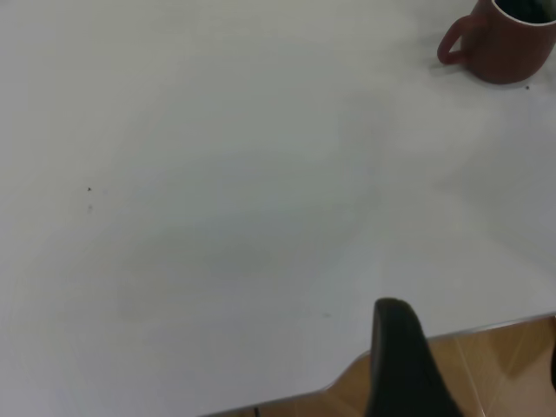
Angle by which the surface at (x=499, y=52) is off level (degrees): 89
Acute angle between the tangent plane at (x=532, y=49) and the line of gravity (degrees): 1
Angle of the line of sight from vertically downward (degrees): 27
